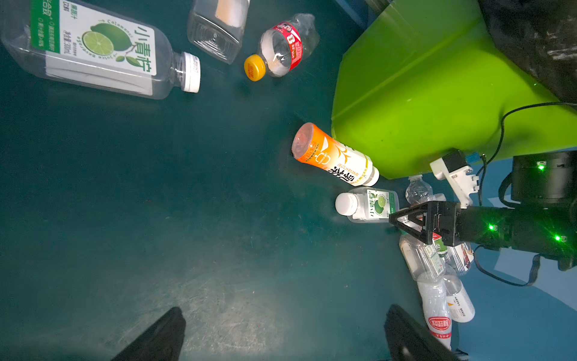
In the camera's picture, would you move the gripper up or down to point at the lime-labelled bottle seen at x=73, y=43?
up

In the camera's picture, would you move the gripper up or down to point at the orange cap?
up

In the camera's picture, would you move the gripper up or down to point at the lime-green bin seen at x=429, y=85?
up

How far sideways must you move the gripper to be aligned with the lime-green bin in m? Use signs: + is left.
-0.194

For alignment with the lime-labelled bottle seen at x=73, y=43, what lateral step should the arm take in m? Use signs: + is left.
0.192

